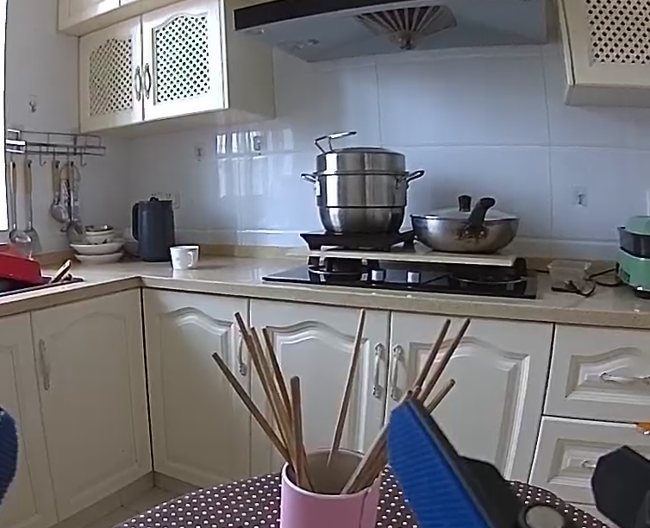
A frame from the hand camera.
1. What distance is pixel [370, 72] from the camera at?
around 1.81 m
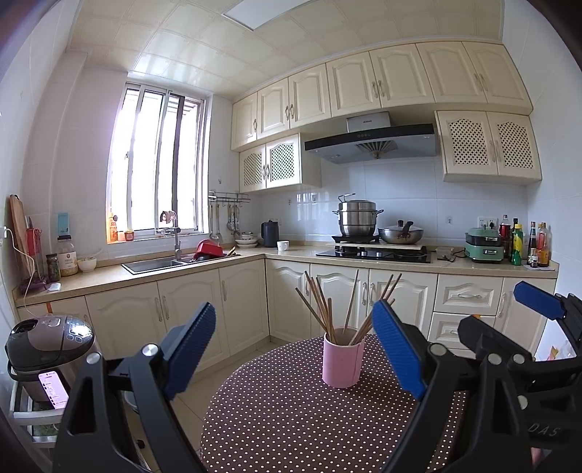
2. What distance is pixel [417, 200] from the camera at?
around 1.50 m
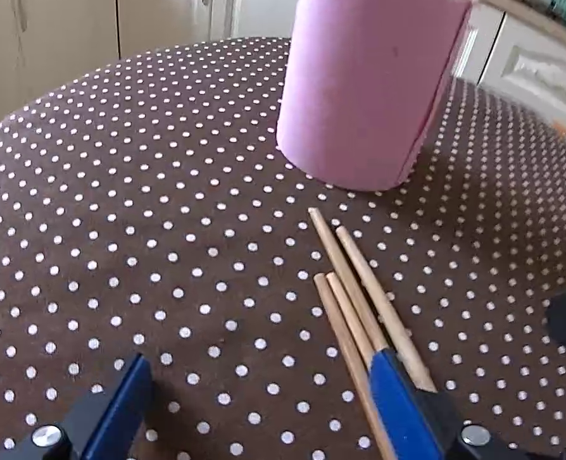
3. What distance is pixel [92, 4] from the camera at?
around 1.04 m
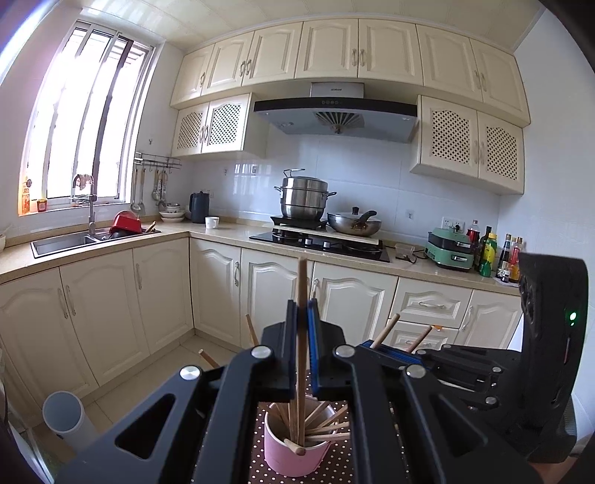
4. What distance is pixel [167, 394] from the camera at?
around 0.05 m
